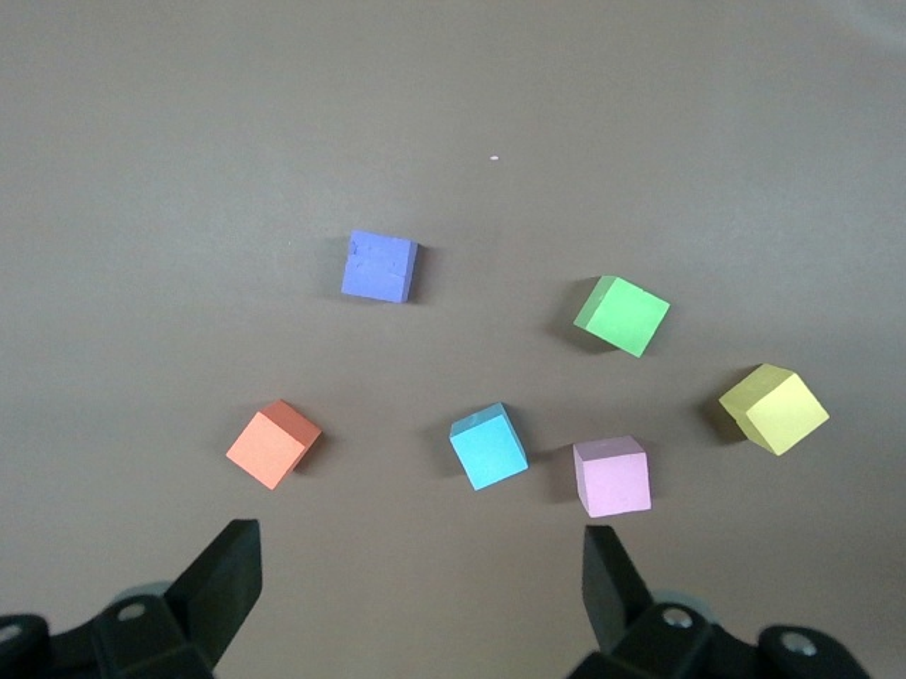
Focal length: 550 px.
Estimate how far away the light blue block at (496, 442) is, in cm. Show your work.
Real size ≈ 6.1 cm
Endpoints: (460, 459), (516, 434)
Size in pixels = sqrt((516 - 460)^2 + (459 - 434)^2) = 61 px
Distance from the camera = focal length * real size / size in pixels = 550 * 6.1 / 61 = 55.0 cm
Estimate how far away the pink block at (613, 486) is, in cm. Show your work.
Real size ≈ 7.8 cm
Endpoints: (608, 438), (617, 514)
Size in pixels = sqrt((617 - 608)^2 + (514 - 438)^2) = 77 px
Distance from the camera = focal length * real size / size in pixels = 550 * 7.8 / 77 = 55.7 cm
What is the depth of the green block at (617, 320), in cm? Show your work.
Real size ≈ 5.9 cm
Endpoints: (607, 340), (637, 286)
Size in pixels = sqrt((637 - 607)^2 + (340 - 286)^2) = 62 px
Distance from the camera = focal length * real size / size in pixels = 550 * 5.9 / 62 = 52.3 cm
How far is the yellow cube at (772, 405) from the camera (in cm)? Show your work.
Real size ≈ 7.9 cm
Endpoints: (749, 376), (800, 441)
Size in pixels = sqrt((800 - 749)^2 + (441 - 376)^2) = 83 px
Distance from the camera = focal length * real size / size in pixels = 550 * 7.9 / 83 = 52.3 cm
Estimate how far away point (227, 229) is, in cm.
58.5
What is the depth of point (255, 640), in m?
0.642
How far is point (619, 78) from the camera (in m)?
0.559
